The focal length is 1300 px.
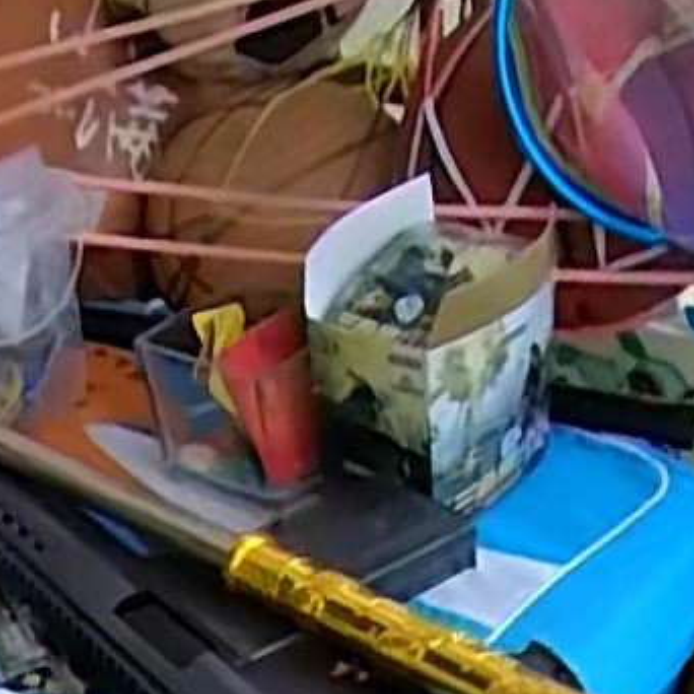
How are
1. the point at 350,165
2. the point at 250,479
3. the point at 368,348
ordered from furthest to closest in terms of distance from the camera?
the point at 350,165 > the point at 250,479 > the point at 368,348

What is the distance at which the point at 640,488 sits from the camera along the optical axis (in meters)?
0.751

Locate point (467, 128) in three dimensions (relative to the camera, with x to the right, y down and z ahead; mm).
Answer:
(68, -124, 770)

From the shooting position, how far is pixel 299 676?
22.20 inches

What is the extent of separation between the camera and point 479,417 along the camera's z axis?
67.7 centimetres

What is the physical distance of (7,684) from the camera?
23.55 inches

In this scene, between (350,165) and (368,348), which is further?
(350,165)

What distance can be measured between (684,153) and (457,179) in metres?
0.134

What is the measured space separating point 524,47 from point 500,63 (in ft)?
0.056

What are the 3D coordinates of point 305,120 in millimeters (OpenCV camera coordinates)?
(-31, -165, 969)

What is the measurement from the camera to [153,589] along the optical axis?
0.610 m

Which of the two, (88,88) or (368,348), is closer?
(368,348)

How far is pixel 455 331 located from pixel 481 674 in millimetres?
204

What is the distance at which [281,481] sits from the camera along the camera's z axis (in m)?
0.742

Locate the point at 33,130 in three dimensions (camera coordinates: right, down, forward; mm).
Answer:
(-226, -156, 937)

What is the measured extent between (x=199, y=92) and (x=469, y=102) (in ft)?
0.853

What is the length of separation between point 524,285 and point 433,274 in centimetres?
5.7

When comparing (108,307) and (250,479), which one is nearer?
(250,479)

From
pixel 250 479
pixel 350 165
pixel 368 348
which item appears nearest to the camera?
pixel 368 348

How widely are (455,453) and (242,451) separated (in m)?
0.149

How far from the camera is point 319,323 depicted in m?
0.691

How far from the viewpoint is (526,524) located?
737 millimetres

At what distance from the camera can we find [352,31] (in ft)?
3.046
